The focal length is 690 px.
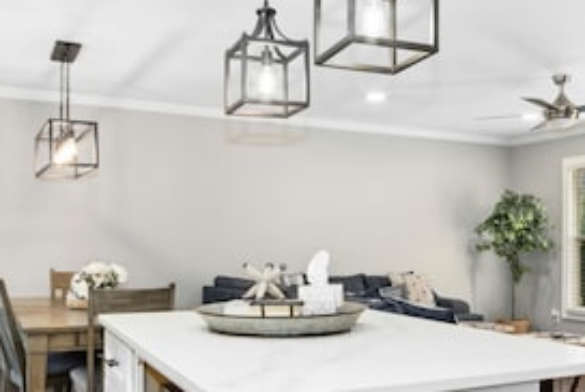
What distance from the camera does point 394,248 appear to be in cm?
741

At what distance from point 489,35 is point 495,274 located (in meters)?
4.28

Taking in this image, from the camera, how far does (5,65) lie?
16.8ft

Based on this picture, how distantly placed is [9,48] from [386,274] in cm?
418

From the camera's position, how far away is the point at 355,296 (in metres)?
6.25

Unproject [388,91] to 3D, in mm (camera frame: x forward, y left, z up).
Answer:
(5843, -818, 865)

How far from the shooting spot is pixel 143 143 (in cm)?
630

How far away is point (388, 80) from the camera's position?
5594 mm

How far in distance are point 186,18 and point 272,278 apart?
2.36 metres

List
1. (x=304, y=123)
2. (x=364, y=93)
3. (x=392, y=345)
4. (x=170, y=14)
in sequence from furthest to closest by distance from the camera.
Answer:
(x=304, y=123)
(x=364, y=93)
(x=170, y=14)
(x=392, y=345)

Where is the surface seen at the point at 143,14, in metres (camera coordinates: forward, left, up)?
(4.01, 0.82, 1.00)

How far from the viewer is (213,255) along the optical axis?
650 cm

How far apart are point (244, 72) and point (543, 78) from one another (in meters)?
3.65

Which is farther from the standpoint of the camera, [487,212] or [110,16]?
[487,212]

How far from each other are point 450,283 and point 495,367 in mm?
6356

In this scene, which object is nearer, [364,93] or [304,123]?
[364,93]

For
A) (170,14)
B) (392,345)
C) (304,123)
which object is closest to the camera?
(392,345)

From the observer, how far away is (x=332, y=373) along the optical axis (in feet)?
4.66

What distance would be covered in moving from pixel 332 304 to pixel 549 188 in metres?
6.05

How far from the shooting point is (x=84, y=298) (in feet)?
14.1

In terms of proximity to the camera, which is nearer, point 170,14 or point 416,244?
point 170,14

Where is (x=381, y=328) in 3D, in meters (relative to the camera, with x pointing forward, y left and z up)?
(2.20, -0.29, -0.43)

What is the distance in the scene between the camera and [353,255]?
23.5 ft
